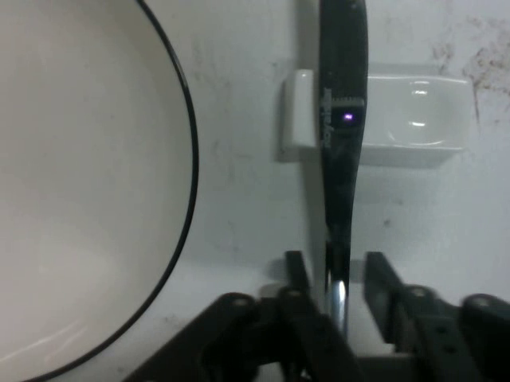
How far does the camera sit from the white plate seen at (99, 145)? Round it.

about 8 inches

